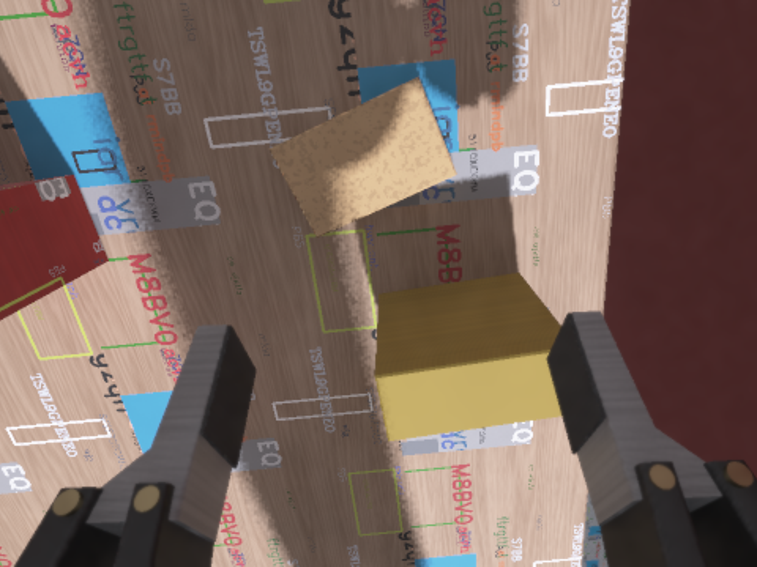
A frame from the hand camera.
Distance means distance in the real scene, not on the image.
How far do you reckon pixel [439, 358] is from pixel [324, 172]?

10 centimetres

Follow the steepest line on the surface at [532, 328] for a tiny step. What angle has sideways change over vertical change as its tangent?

0 deg

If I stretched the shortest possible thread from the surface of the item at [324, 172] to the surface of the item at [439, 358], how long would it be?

4 centimetres

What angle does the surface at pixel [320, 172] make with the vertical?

90 deg

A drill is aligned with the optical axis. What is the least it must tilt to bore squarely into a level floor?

22 deg

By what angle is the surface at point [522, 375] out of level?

0 deg

